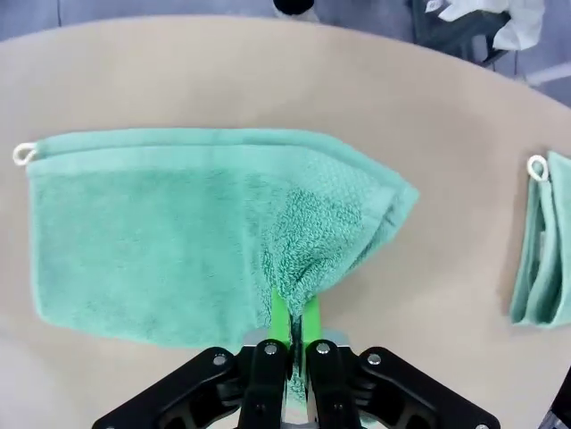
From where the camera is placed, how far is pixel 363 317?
27.0 centimetres

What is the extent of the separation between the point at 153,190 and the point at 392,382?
21.6 cm

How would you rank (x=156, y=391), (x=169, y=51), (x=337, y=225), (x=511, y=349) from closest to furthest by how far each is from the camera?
(x=156, y=391), (x=337, y=225), (x=169, y=51), (x=511, y=349)

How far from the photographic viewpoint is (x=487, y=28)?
713 millimetres

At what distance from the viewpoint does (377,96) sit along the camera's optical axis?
0.782ft

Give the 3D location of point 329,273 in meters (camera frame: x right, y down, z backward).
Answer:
(0.018, 0.021, -0.133)

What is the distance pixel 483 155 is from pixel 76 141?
357 millimetres

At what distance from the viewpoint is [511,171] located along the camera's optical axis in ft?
0.834

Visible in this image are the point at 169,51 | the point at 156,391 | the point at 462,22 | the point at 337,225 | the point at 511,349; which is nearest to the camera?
the point at 156,391

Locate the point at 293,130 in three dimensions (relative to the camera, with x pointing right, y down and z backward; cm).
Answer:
(0.5, -6.9, -23.8)

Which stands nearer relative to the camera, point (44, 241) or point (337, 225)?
point (337, 225)

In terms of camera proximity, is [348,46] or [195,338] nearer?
[348,46]

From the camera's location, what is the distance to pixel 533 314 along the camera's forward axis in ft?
0.819

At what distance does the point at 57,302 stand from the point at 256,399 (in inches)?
10.85

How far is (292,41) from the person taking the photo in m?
0.228

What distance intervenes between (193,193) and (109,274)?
0.349 ft

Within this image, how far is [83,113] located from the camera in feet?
0.742

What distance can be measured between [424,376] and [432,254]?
199mm

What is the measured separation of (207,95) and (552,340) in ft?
1.582

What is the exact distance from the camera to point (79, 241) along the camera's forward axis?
24.1 cm

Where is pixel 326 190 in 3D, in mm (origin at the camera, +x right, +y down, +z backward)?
(16, -13, -129)

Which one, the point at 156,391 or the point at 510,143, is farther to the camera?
the point at 510,143

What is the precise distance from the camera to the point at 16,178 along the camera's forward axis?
230mm
